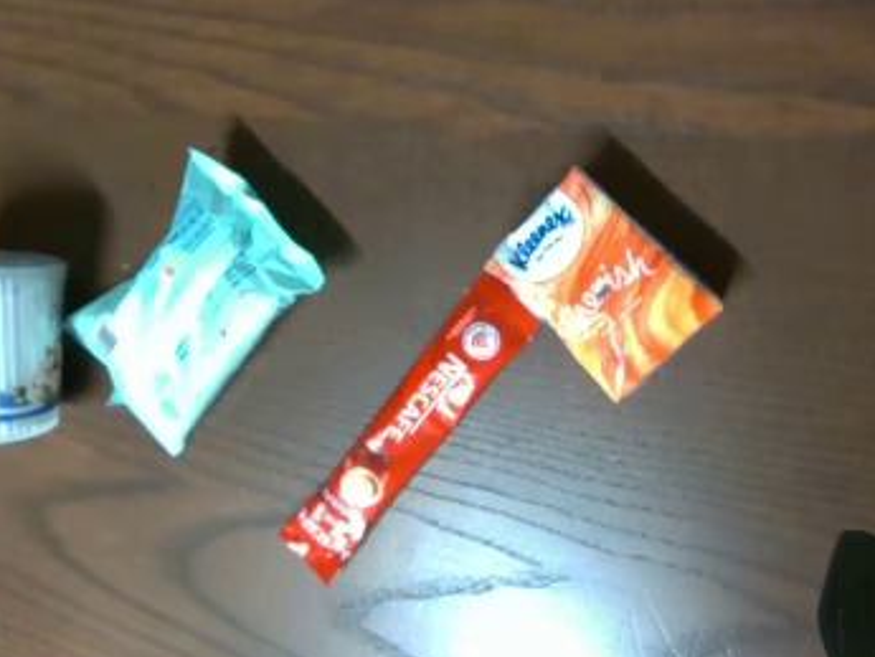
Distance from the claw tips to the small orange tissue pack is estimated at 21.8cm.
